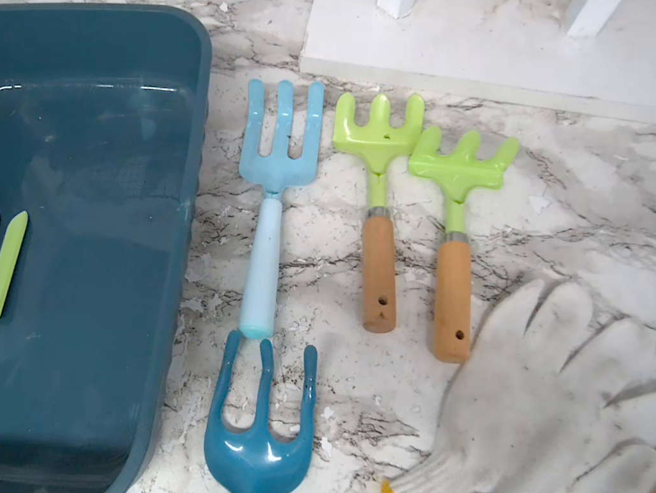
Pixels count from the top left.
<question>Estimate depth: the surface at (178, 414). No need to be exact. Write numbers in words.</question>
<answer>eleven inches</answer>
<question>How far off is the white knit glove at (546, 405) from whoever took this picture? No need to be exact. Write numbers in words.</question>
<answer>twelve inches</answer>
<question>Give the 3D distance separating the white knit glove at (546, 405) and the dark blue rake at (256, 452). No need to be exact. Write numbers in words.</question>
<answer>seven inches</answer>
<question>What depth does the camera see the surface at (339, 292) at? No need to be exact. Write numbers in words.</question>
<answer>thirteen inches</answer>
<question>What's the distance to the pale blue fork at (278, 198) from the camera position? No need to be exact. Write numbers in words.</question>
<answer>thirteen inches</answer>
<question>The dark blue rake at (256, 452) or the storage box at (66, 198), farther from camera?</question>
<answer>the storage box</answer>
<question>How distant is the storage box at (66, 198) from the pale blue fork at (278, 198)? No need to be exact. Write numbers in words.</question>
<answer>seven inches</answer>
